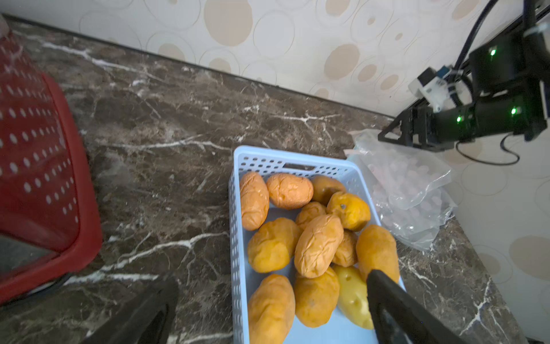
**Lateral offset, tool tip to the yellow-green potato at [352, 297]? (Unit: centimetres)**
right by 12.2 centimetres

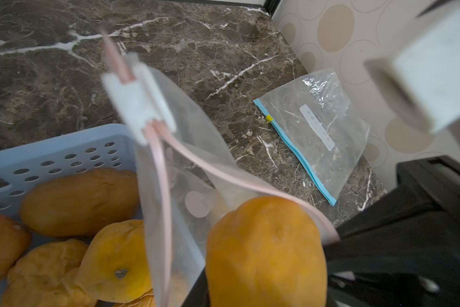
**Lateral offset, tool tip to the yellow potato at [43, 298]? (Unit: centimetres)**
left by 16.2 centimetres

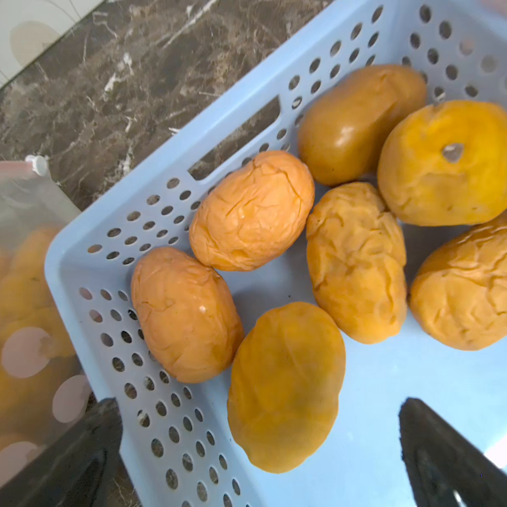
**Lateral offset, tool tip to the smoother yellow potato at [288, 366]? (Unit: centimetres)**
right by 1.3 centimetres

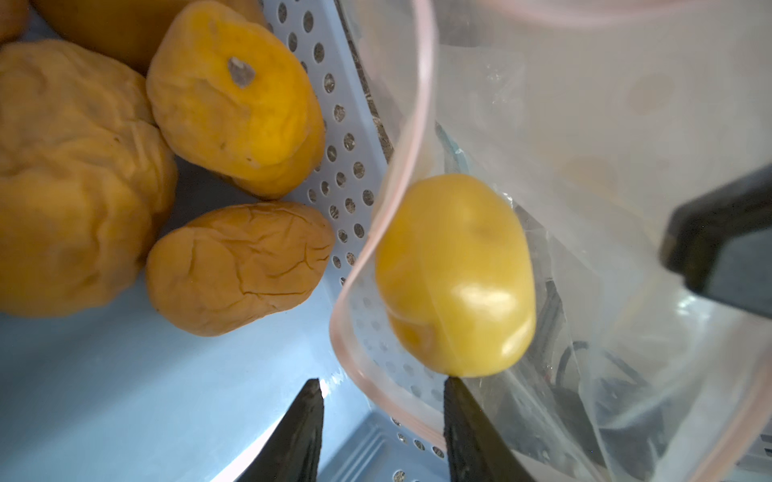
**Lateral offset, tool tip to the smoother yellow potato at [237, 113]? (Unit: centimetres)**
left by 4.9 centimetres

